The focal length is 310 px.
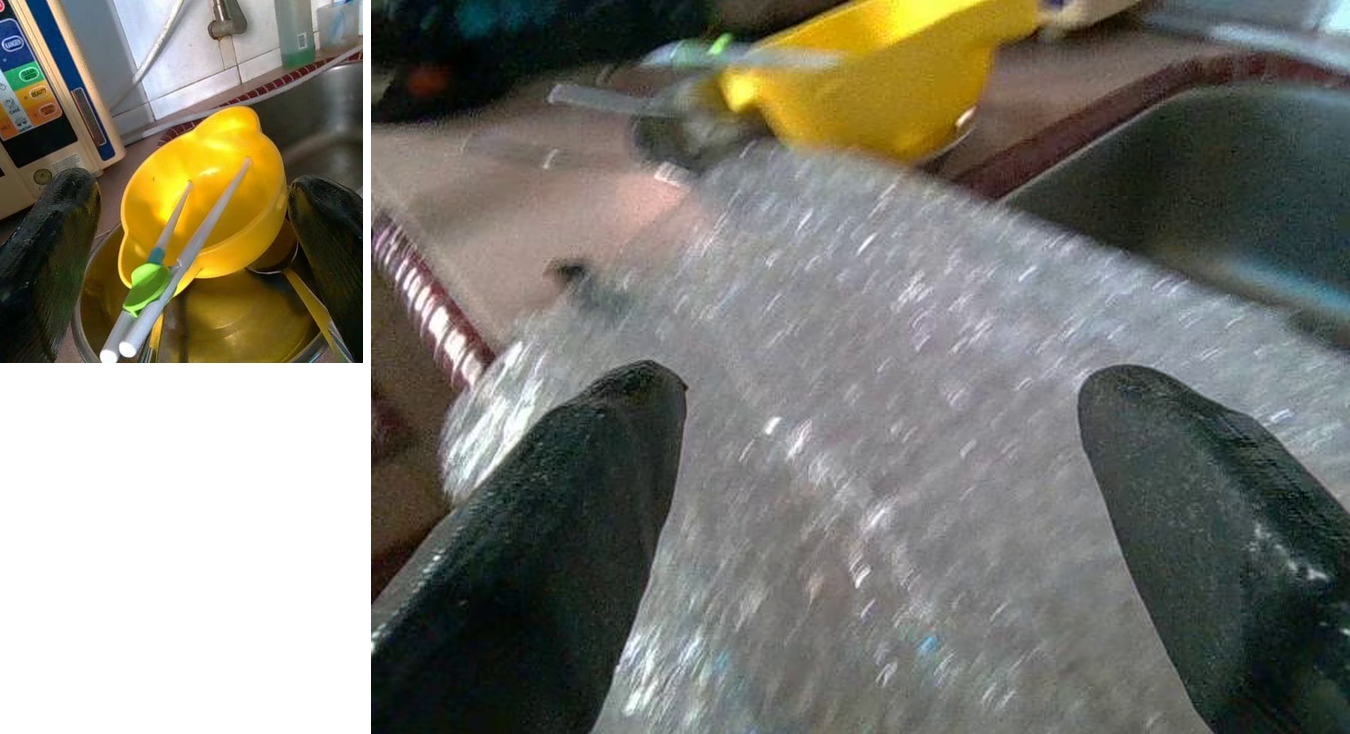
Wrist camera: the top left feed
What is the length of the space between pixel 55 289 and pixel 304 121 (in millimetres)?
588

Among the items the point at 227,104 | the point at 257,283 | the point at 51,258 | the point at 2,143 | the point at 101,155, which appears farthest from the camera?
the point at 227,104

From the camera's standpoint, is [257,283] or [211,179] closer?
[257,283]

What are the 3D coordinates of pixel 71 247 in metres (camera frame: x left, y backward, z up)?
(0.027, -0.075, -0.016)

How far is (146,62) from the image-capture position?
50.7 centimetres

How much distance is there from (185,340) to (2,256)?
150 mm

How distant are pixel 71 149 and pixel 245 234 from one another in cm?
25.6

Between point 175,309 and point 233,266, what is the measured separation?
0.05m

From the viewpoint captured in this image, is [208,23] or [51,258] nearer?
[51,258]

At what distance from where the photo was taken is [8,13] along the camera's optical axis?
11.10 inches

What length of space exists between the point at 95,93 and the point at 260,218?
0.848ft

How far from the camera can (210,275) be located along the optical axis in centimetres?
17.5

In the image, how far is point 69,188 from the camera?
85 millimetres

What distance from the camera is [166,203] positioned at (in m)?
0.24

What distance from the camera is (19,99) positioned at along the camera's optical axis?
307 mm

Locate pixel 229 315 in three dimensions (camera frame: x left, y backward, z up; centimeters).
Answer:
(-2.9, -18.5, -8.1)

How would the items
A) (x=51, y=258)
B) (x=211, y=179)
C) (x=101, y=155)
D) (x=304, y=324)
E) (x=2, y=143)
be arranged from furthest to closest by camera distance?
(x=101, y=155) → (x=2, y=143) → (x=211, y=179) → (x=304, y=324) → (x=51, y=258)

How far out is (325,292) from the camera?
0.268 feet

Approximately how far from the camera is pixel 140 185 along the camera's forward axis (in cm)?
23.3

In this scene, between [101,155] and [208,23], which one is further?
[208,23]

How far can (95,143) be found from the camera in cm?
35.9

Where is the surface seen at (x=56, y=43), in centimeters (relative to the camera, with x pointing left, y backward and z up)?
(12.7, -30.8, 14.1)

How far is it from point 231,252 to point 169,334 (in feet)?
0.22
